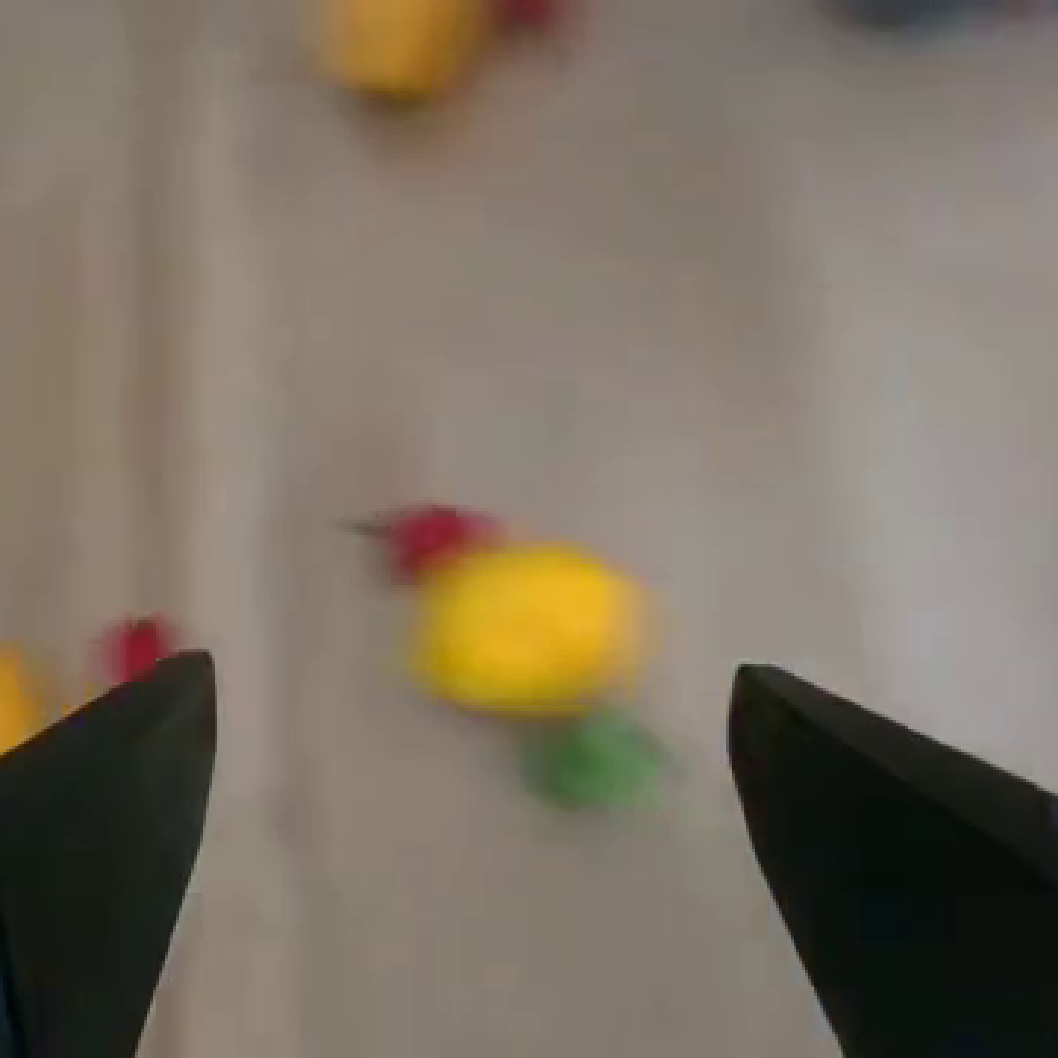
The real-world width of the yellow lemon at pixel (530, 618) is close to 6.4 cm.
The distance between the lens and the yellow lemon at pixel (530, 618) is 27.2 cm.
